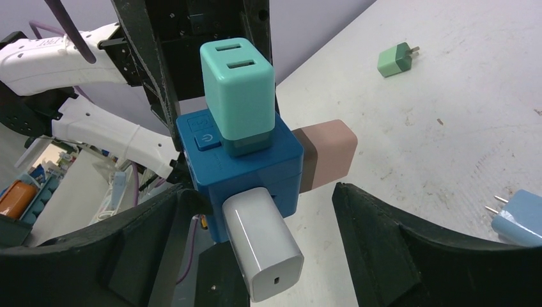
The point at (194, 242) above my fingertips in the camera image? No.
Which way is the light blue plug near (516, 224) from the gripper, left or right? Right, I think.
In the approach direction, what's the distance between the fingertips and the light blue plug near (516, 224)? Approximately 1.7 centimeters.
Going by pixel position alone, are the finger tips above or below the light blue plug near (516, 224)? In the 2D image, the finger tips are above the light blue plug near (516, 224).
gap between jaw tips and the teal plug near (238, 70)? About 6.4 centimeters from the teal plug near (238, 70).
